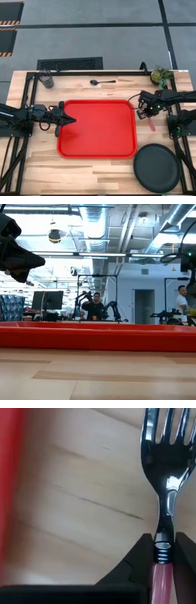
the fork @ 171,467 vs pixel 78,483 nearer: The fork @ 171,467
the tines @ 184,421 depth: 9.0 centimetres
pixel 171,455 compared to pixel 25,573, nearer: Pixel 171,455
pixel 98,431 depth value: 11.8 centimetres
